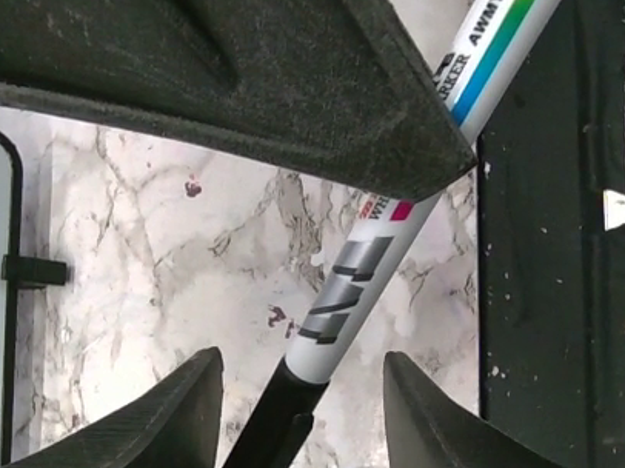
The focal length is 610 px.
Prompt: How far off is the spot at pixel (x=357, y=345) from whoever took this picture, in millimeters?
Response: 270 millimeters

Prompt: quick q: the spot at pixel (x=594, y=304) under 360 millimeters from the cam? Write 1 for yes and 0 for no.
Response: 1

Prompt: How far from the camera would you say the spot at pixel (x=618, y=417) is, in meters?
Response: 0.230 meters

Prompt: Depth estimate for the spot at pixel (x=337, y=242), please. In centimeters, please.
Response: 28.1 centimeters

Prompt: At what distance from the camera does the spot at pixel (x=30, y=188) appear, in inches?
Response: 13.6 inches

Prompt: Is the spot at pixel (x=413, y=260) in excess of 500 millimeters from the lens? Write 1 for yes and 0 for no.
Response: 0

